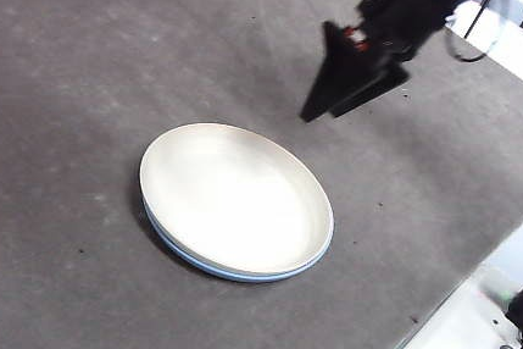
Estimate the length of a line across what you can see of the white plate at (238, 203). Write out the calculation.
Physical size: about 20.4 cm
Opposite edges: (146, 151), (324, 250)
Size in the image = sqrt((324 - 146)^2 + (250 - 151)^2) = 204 px
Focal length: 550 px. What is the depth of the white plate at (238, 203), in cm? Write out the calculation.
Depth = focal length * physical size / size in the image = 550 * 20.4 / 204 = 55.0 cm
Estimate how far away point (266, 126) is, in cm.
70.0
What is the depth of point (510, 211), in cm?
73.1
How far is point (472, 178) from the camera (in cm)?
75.4
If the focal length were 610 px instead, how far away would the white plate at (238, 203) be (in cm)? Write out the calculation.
Depth = focal length * physical size / size in the image = 610 * 20.4 / 204 = 61.0 cm
